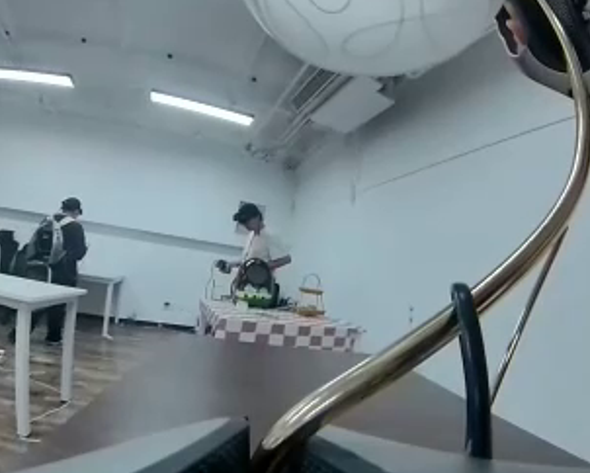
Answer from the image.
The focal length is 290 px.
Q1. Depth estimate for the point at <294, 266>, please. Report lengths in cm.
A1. 442.0 cm.

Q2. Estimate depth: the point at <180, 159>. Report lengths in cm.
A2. The point at <180, 159> sits about 434.8 cm away.

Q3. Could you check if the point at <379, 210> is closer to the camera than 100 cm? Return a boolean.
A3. false

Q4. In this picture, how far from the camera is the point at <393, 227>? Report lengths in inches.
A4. The point at <393, 227> sits about 105.8 in away.

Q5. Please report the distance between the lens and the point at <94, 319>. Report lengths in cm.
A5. Around 359.7 cm.

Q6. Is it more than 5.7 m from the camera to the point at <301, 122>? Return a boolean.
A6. false

